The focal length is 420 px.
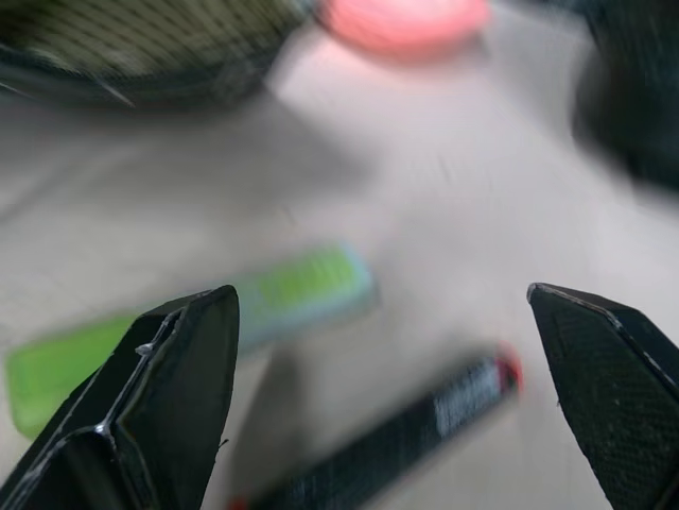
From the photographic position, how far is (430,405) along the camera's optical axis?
131 millimetres

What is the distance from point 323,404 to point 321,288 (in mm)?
42

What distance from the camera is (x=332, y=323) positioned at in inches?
5.75

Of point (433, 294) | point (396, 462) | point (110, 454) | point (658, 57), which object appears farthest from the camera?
point (658, 57)

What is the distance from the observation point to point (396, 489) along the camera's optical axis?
11.5cm

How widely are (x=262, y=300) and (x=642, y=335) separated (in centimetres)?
10.7

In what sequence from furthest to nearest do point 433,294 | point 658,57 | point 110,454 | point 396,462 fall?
point 658,57
point 433,294
point 396,462
point 110,454

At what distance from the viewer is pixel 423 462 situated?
12.1 centimetres

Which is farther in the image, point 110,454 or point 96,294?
point 96,294

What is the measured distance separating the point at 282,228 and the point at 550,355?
11.1 cm

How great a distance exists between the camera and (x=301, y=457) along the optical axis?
115 millimetres

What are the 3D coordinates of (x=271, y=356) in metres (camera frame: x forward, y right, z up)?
(0.134, -0.020, -0.032)

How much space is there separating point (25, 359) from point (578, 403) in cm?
13.7

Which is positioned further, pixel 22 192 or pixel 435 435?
pixel 22 192

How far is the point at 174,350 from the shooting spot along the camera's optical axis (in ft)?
0.219

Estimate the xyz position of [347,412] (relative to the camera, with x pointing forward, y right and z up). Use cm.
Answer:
(12.7, 0.5, -4.8)

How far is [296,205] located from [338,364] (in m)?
0.077

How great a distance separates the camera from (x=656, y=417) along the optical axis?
0.061 m

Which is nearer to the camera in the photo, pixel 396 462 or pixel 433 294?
pixel 396 462

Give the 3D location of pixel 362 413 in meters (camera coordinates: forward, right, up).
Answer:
(0.128, 0.009, -0.048)

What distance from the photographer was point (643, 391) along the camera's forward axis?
0.064 metres

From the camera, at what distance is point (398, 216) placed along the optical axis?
0.624ft

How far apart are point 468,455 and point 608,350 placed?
2.69 inches
